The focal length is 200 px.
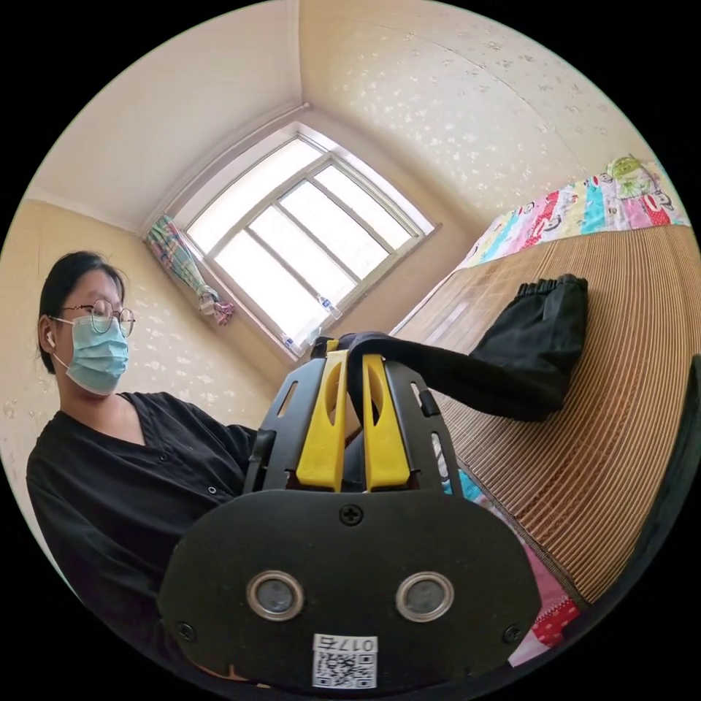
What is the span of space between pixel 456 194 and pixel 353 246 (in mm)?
1326

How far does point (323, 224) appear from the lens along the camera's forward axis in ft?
6.696

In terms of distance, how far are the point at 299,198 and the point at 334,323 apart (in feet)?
5.302

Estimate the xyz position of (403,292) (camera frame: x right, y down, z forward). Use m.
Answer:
(0.551, -0.668, 1.982)

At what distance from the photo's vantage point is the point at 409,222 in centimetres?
208.4

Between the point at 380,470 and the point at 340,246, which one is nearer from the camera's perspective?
the point at 380,470

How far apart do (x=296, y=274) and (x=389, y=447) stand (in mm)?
2268

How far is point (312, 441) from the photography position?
70mm

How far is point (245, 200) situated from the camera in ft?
6.057

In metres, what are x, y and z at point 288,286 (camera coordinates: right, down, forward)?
(-0.660, -0.768, 2.069)

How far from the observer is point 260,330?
6.282ft

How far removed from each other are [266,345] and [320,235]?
1365 millimetres

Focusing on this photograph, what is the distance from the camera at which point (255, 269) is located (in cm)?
199.6

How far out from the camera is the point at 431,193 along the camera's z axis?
6.053ft

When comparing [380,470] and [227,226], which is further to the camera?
[227,226]

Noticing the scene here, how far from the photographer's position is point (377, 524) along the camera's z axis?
4.1cm

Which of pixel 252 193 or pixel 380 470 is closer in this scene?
pixel 380 470

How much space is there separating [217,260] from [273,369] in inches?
57.56

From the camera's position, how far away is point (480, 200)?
1.429 metres

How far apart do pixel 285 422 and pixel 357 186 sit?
2.905 metres

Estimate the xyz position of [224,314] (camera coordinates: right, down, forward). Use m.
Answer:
(-1.214, -0.419, 1.730)
